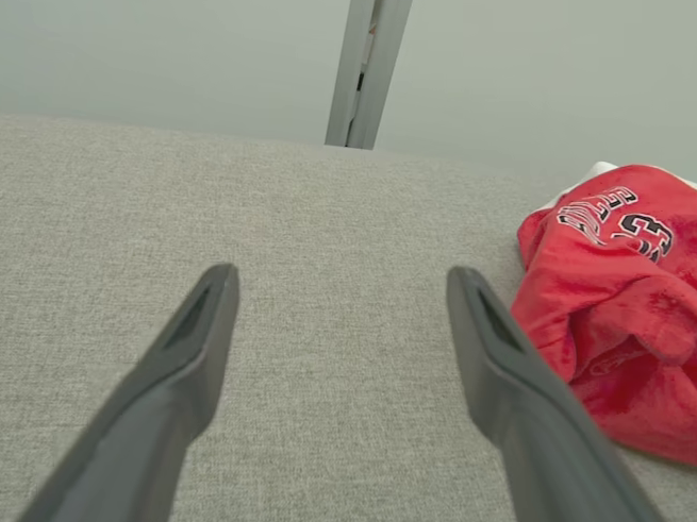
Between the point at (251, 467) and the point at (665, 69), which is nearer the lens?
A: the point at (665, 69)
B: the point at (251, 467)
B

please estimate depth for the point at (1, 47)
A: 848 millimeters
B: 582 millimeters
B

In terms of distance from the camera, by what margin does the point at (599, 290) exceed the point at (121, 518)?
A: 84 millimeters
B: 260 millimeters
C: 457 millimeters
D: 148 millimeters
D

What depth would a depth sensor at the camera report for the point at (52, 296)?
A: 111 millimeters
B: 228 millimeters
B

